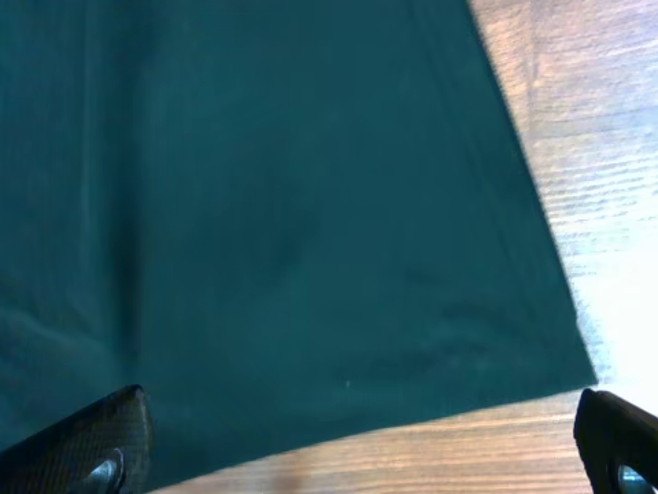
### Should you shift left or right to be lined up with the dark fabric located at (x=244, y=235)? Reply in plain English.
Left.

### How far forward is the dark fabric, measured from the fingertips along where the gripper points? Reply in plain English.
14.2 cm or so.

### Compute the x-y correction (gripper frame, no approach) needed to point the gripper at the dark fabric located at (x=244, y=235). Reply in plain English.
It's 6.8 cm left and 2.1 cm down.

